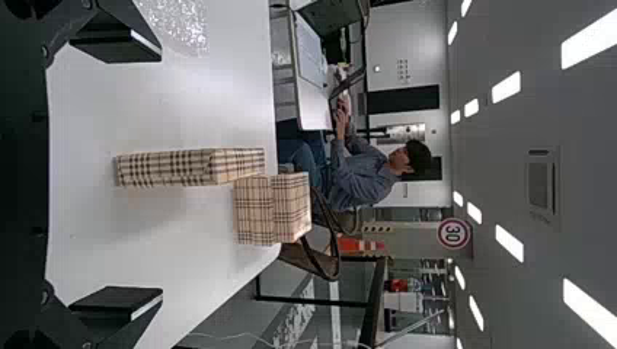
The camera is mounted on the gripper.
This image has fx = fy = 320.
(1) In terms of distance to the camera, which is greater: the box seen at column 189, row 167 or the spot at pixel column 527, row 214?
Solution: The spot at pixel column 527, row 214, by depth.
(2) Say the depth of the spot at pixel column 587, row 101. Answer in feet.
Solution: I'd say 9.1 ft.
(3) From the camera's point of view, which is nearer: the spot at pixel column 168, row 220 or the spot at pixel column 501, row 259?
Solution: Closer: the spot at pixel column 168, row 220
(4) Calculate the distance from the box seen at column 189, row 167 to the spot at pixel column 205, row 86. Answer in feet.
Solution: Roughly 0.7 ft in a straight line.
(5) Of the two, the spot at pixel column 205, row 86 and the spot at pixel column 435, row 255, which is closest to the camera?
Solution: The spot at pixel column 205, row 86 sits closer.
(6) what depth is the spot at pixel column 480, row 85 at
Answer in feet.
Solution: It's 18.2 ft away.
